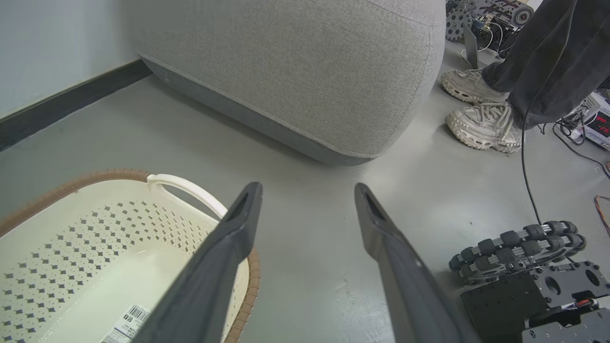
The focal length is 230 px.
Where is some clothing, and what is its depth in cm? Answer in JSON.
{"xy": [547, 86], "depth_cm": 56.7}
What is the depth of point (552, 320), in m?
0.26
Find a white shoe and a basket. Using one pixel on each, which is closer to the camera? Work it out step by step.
White shoe: at (479, 123), depth ~ 68.8 cm
Basket: at (100, 243), depth ~ 28.1 cm
Compare the depths: 28.1 < 68.8
Closer: basket
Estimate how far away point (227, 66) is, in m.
0.38
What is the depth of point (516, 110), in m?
0.65
